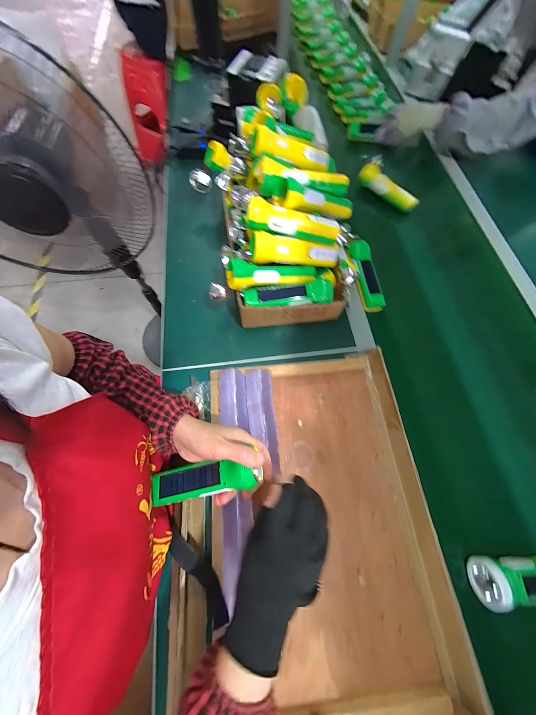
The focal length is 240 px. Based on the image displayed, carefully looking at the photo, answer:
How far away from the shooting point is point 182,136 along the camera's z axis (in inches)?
29.55

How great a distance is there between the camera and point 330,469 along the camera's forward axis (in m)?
0.41

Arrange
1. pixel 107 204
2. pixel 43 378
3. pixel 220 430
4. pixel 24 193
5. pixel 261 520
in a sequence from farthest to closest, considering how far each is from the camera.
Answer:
1. pixel 107 204
2. pixel 24 193
3. pixel 220 430
4. pixel 261 520
5. pixel 43 378

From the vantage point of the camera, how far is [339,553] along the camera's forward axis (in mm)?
379

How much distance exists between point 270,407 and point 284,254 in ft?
0.88

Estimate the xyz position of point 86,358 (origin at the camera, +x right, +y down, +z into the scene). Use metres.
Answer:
(-0.250, 0.001, 0.335)

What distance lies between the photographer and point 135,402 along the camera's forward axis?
334 millimetres

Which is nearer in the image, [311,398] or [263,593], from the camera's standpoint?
[263,593]

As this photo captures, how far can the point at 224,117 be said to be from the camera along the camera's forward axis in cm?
71.1

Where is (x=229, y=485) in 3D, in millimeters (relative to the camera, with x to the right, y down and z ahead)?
(-48, 162, 307)

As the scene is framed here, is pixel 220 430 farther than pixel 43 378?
Yes

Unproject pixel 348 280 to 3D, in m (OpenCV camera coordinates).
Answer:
(0.152, -0.146, 0.462)

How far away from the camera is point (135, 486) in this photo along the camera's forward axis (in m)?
0.25

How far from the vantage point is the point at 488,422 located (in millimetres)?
729

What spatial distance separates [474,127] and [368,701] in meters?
1.24

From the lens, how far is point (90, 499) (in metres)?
0.20

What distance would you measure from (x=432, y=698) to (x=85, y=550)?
468mm

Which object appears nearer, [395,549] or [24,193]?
[395,549]

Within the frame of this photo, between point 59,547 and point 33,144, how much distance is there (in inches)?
26.85

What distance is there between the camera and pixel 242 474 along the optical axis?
311 mm

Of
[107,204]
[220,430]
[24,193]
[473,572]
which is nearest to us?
[220,430]

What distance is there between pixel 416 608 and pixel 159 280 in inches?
64.94

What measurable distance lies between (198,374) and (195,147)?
2.295 feet
